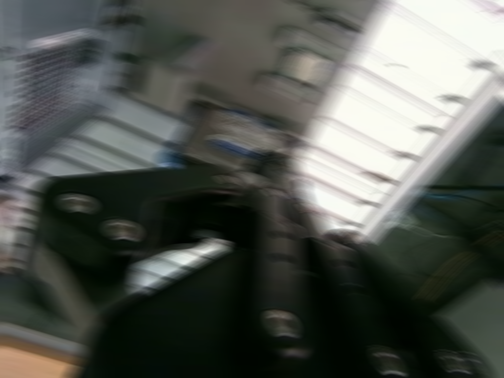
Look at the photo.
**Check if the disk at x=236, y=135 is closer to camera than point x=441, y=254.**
yep

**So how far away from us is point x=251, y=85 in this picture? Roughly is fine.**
13 in

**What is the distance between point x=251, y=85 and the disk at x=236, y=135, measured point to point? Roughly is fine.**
3 in

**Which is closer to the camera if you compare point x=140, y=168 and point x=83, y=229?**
point x=83, y=229

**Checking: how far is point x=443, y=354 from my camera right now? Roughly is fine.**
3 in

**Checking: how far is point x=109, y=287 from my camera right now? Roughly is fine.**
3 in

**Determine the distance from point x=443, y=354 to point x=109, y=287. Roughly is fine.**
3 in

